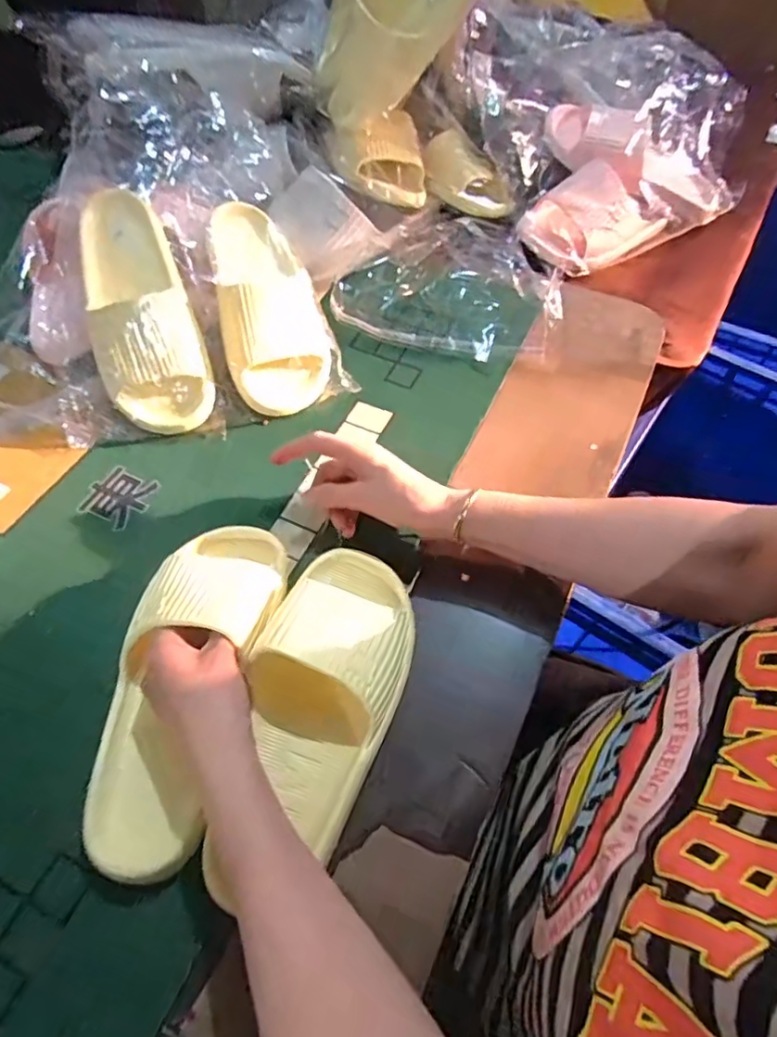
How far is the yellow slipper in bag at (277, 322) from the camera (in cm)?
58.0
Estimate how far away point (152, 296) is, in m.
0.517
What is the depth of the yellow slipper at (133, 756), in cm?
41.3
